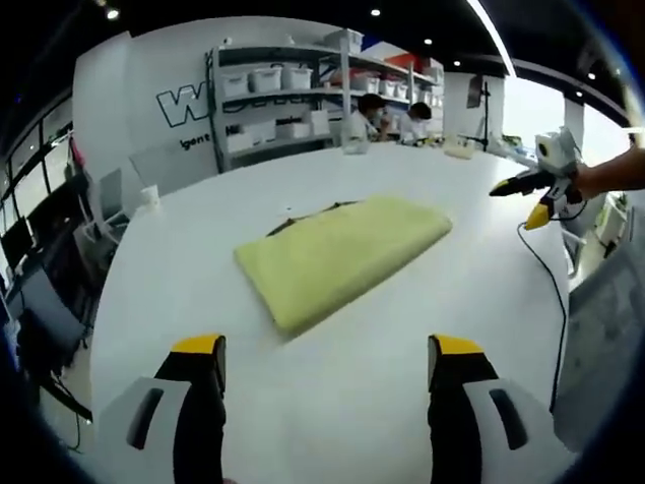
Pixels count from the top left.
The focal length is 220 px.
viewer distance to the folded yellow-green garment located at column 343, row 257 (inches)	12.4
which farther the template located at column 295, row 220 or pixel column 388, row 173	pixel column 388, row 173
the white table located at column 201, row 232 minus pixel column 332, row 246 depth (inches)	3.3
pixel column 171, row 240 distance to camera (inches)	16.3
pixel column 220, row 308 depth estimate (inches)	10.0
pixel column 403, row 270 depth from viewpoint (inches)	11.6
